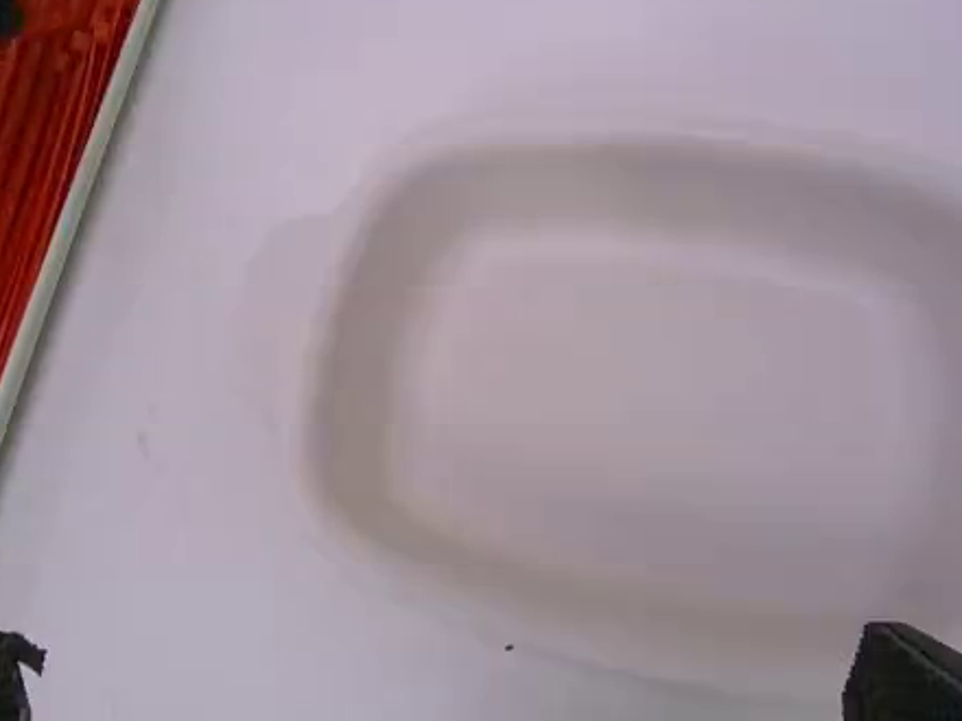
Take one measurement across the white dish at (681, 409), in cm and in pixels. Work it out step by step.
Real size ≈ 14.5 cm
Edges: (653, 673), (715, 144)
Apparent size = √((715 − 653)² + (673 − 144)²) = 533 px
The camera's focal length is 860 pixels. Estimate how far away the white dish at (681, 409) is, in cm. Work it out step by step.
Depth = focal length × real size / apparent size = 860 × 14.5 / 533 = 23.4 cm
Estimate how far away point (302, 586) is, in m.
0.270
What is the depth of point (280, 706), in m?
0.260
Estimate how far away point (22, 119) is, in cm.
33.5
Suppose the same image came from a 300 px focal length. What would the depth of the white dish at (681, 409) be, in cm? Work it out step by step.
Depth = focal length × real size / apparent size = 300 × 14.5 / 533 = 8.2 cm
